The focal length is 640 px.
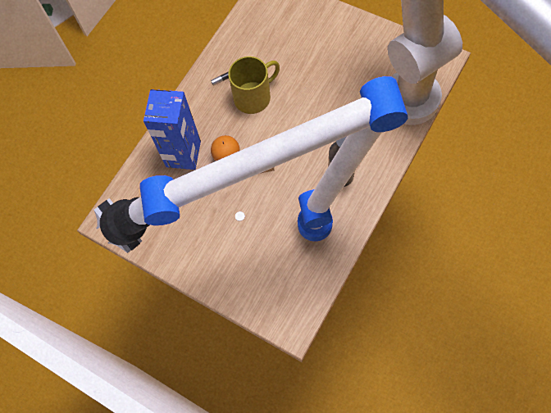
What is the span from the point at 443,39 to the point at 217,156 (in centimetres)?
49.3

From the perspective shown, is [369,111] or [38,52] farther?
[38,52]

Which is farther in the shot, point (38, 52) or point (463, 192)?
point (38, 52)

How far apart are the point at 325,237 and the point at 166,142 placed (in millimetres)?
373

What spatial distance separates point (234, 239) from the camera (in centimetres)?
131.1

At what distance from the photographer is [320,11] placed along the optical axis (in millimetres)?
1511

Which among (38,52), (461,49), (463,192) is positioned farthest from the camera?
(38,52)

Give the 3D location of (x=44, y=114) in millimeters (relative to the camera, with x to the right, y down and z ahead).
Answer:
(-933, -373, 2539)

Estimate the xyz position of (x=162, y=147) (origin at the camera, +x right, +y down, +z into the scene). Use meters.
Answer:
(-0.229, -0.121, 1.287)

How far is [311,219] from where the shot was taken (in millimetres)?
1195

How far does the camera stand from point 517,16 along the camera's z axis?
0.950 m

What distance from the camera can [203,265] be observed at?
129.4 centimetres

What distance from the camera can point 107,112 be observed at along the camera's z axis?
2.525 meters

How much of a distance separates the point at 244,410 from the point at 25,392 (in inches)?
29.61

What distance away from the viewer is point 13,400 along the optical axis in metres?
2.126

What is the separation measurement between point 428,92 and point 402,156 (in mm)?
142

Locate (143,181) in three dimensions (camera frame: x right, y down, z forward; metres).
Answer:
(-0.195, -0.037, 0.938)

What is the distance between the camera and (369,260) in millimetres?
2246

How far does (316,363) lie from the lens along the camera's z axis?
6.968ft

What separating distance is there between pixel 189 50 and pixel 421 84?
1.529 m

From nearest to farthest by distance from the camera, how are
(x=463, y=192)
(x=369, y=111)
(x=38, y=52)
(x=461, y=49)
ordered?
(x=369, y=111) < (x=461, y=49) < (x=463, y=192) < (x=38, y=52)

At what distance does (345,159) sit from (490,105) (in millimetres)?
1615
